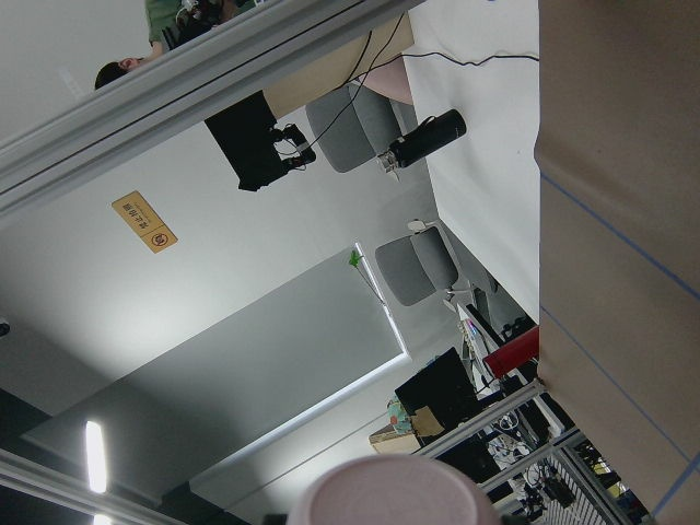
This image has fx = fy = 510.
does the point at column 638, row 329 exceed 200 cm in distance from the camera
nope

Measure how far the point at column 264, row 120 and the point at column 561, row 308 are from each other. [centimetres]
80.4 cm

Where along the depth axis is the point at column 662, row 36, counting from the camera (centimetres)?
47.5 cm

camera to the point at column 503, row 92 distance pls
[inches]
39.1 in

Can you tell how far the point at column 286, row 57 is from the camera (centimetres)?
48.4 cm

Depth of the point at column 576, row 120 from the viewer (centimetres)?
65.8 cm

